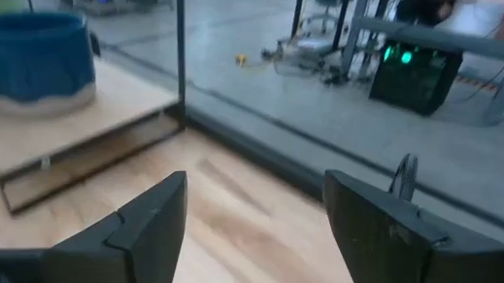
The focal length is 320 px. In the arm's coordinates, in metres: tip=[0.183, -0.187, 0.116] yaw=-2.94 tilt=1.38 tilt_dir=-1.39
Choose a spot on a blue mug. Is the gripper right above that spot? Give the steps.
Blue mug: pixel (35, 53)
Where the gripper would land: below the image
Gap right in the image ≈ -0.186 m
Gap up in the image ≈ 0.200 m
Image right, in the arm's axes = (cos(yaw), sin(yaw)) = (cos(-2.94), sin(-2.94)) = (-0.980, -0.200)
Image up, in the arm's axes = (-sin(yaw), cos(yaw)) = (0.200, -0.980)
Move = gap right × image right + gap up × image up = -0.186 × (-0.980, -0.200) + 0.200 × (0.200, -0.980) = (0.222, -0.159) m
New position = tip + move = (0.183, -0.187) + (0.222, -0.159) = (0.405, -0.346) m
Length of the move = √(0.222² + (-0.159)²) = 0.273 m
Lined up (within 0.02 m)? 0.273 ≥ 0.02, so no
